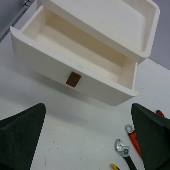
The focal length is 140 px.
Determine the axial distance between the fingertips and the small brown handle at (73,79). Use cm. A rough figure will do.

10 cm

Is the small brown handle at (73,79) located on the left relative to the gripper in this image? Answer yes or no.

yes

